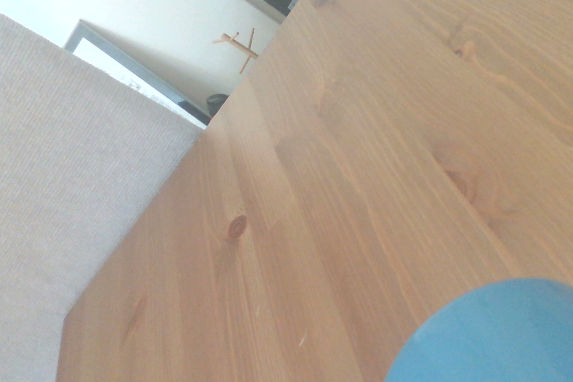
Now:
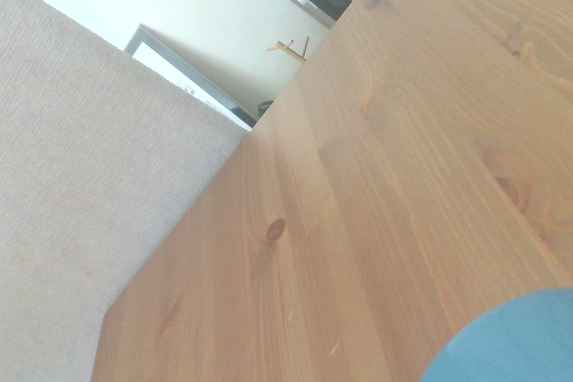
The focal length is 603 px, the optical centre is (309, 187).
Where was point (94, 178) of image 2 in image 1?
[47, 182]
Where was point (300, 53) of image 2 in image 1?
[246, 45]
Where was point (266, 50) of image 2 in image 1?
[211, 43]
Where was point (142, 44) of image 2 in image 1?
[83, 39]
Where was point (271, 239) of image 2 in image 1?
[233, 236]
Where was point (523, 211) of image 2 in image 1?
[472, 201]
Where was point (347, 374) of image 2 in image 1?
[315, 362]
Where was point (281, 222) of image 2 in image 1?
[242, 219]
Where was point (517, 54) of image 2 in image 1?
[459, 52]
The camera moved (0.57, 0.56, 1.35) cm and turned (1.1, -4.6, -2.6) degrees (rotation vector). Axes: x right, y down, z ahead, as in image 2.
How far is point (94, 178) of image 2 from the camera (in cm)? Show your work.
In image 1: (47, 182)
Lens distortion: small
Corrected for the turn = (47, 182) rotated by (-1.1, 4.6, 2.6) degrees = (103, 183)
Parallax in x = 103 - 94 = 9 px, too small to triangulate
Depth by eye ≈ 63.1 cm
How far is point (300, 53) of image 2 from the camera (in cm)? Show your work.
In image 1: (246, 45)
Lens distortion: small
Corrected for the turn = (246, 45) rotated by (-1.1, 4.6, 2.6) degrees = (301, 56)
Parallax in y = 56 - 53 = 3 px, too small to triangulate
Depth by eye ≈ 202.1 cm
